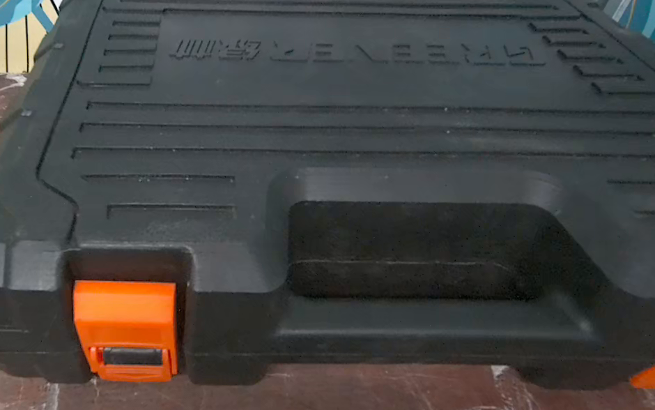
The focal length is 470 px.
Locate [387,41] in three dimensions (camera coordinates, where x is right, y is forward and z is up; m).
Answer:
(0.031, 0.299, 0.087)

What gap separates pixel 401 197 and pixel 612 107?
129 mm

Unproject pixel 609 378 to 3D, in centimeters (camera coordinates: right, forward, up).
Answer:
(11.3, 22.7, -6.9)

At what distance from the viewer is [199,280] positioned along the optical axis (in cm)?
15.5

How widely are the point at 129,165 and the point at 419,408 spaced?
161mm

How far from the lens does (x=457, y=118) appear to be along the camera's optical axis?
0.25 meters

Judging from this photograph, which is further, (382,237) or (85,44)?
(85,44)

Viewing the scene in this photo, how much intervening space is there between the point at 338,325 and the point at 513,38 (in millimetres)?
220

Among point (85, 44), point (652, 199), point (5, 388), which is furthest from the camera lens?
point (85, 44)

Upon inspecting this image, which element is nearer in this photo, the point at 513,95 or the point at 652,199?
the point at 652,199

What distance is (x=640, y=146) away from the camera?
0.25 meters

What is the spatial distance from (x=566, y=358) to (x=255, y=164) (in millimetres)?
140

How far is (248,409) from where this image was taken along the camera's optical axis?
0.656ft

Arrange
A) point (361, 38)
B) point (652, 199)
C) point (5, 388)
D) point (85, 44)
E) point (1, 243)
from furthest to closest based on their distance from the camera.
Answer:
point (361, 38), point (85, 44), point (652, 199), point (5, 388), point (1, 243)

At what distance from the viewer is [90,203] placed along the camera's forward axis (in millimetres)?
160

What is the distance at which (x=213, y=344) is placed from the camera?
16.9cm

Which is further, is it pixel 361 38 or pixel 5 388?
pixel 361 38

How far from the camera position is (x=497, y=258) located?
0.23 metres

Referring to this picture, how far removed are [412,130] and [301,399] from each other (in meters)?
0.12

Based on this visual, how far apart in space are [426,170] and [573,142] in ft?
0.24

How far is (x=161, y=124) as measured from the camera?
20.4cm

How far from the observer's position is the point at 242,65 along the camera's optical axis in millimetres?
255

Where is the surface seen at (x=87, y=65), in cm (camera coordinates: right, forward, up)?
(-12.5, 23.0, 6.9)
